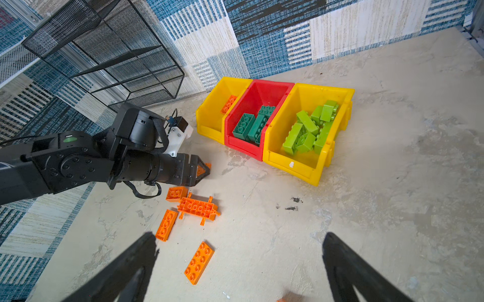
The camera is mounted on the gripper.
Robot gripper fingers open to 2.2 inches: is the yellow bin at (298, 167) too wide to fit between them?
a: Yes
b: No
a
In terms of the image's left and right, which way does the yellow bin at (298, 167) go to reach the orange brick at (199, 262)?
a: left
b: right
a
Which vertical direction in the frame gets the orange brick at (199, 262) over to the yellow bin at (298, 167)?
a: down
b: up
b
